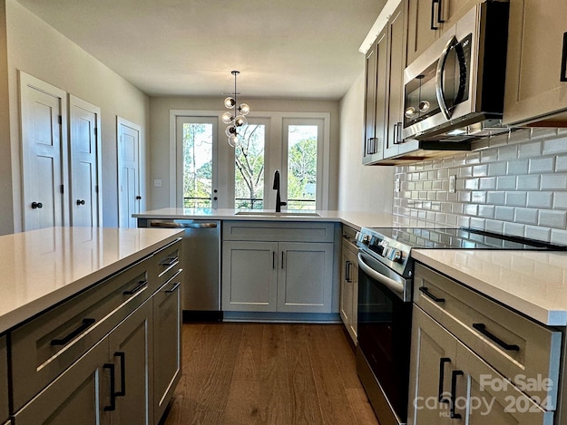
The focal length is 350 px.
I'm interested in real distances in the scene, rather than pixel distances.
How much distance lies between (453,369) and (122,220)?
15.2 feet

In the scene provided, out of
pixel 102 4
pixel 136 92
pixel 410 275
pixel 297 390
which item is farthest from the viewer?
pixel 136 92

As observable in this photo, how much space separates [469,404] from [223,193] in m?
5.16

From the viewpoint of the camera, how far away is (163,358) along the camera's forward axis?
1.54 metres

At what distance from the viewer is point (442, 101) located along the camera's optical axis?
1.40 metres

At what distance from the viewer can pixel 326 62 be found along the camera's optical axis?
13.0ft

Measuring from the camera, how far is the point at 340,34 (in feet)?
10.7

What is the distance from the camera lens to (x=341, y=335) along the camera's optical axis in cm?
275

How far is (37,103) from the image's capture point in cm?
305

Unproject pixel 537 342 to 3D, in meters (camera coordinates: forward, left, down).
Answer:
(0.71, -0.51, 0.26)

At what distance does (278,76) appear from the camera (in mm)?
4516

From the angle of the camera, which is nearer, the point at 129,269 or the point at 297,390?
the point at 129,269

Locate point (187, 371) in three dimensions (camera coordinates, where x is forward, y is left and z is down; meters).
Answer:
(2.16, 0.58, 0.96)

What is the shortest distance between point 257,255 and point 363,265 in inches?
45.1

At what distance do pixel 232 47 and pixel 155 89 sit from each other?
7.24 ft

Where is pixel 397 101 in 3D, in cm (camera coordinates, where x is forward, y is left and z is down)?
(216, -70, -68)

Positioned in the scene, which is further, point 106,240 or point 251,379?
point 251,379

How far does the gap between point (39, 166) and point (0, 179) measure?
0.36 m

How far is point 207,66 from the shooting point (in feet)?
13.7

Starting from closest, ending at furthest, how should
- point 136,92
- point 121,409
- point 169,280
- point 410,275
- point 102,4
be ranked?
point 121,409 < point 410,275 < point 169,280 < point 102,4 < point 136,92

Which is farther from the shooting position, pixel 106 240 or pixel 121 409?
pixel 106 240

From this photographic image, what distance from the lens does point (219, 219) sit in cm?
285

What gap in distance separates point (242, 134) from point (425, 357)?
5.01m
